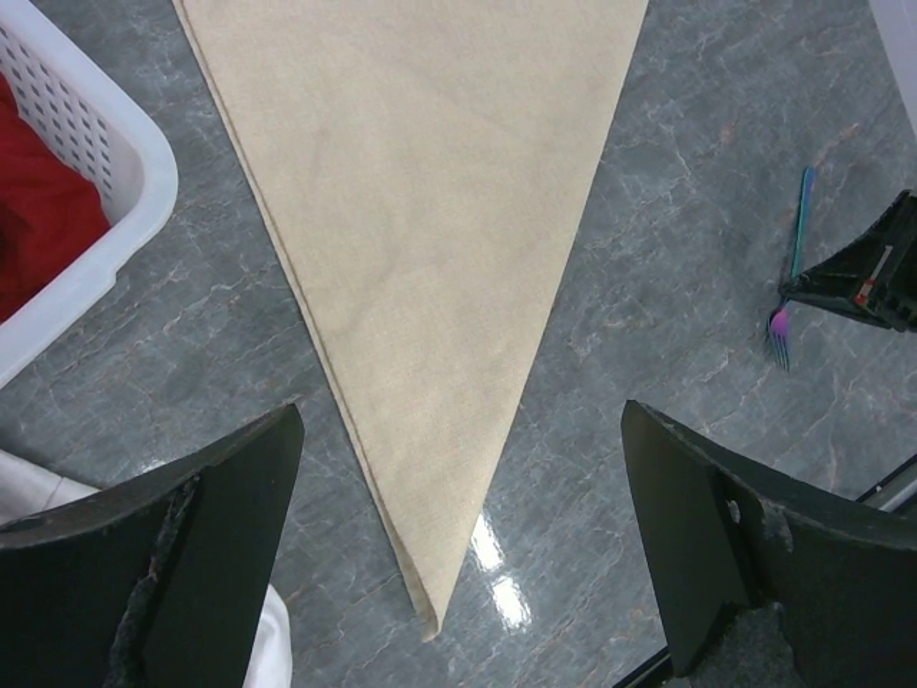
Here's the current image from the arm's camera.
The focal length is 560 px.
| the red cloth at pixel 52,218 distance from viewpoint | 28 centimetres |
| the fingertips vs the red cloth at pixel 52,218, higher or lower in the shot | lower |
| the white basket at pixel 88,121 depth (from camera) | 26 centimetres |
